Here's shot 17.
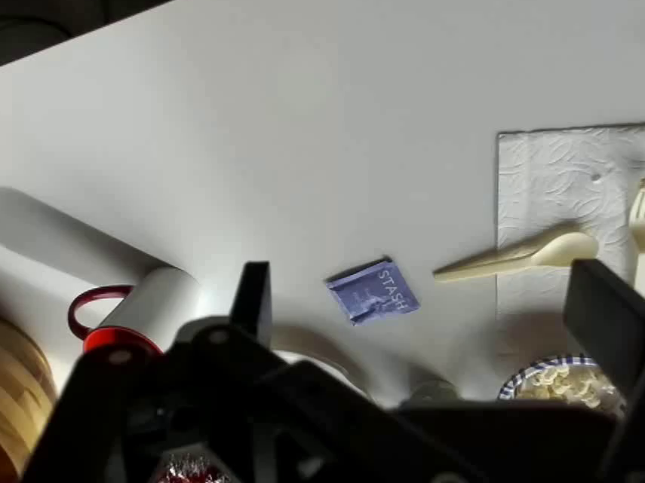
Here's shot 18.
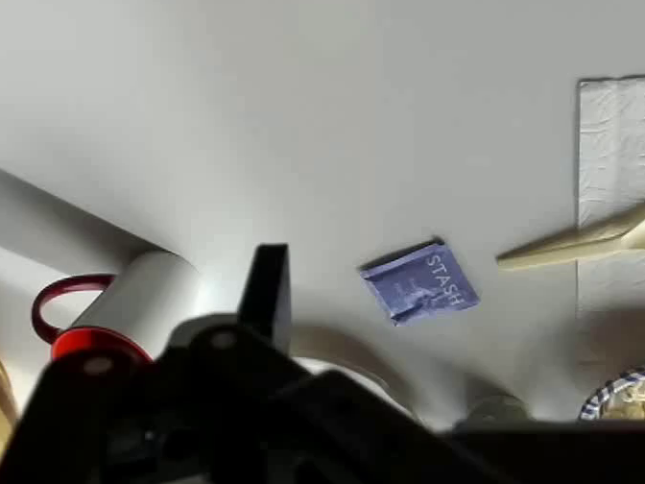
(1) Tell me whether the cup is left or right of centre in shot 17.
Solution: left
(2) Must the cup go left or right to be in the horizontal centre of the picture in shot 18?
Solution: right
